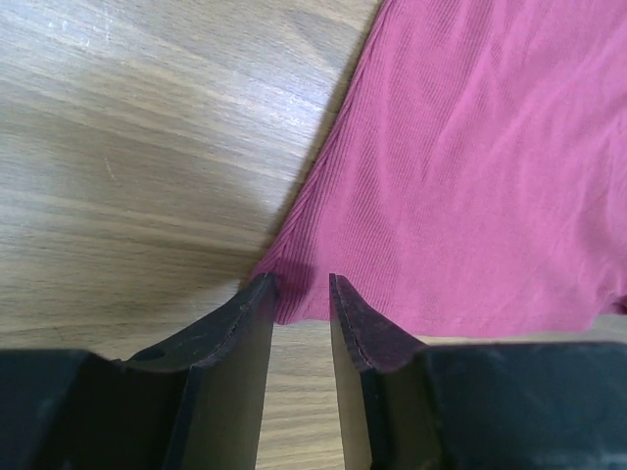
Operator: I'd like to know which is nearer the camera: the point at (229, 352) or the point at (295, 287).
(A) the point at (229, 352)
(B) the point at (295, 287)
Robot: (A)
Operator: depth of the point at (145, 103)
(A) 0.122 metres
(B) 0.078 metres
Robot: (A)
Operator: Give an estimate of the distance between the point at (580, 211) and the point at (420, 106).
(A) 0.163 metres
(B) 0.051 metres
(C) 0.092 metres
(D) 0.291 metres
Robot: (A)
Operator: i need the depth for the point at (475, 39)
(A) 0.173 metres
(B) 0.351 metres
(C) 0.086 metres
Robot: (A)
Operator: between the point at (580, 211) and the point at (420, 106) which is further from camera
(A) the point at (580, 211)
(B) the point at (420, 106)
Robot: (A)
